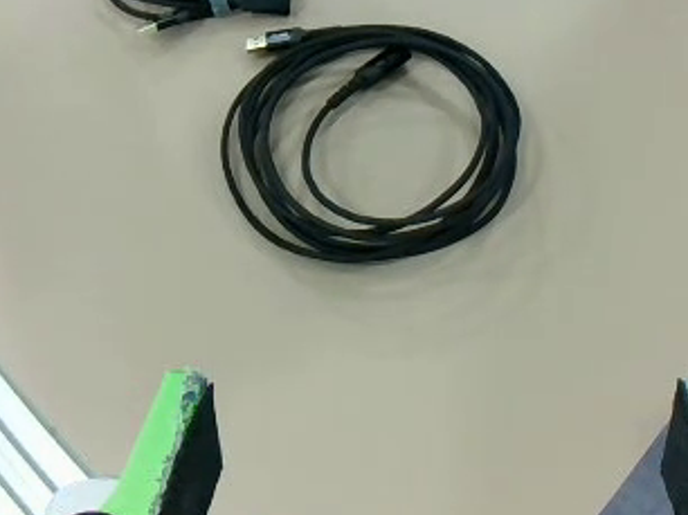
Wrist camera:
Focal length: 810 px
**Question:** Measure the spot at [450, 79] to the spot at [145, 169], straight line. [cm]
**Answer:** 18.8 centimetres.

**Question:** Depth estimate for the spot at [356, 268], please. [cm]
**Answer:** 44.1 centimetres.

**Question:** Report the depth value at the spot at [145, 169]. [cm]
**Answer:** 47.5 centimetres.

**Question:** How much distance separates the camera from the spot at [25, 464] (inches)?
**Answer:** 23.0 inches.

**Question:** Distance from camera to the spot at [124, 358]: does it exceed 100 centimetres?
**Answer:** No.

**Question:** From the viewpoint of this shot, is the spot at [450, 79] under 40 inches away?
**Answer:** Yes.

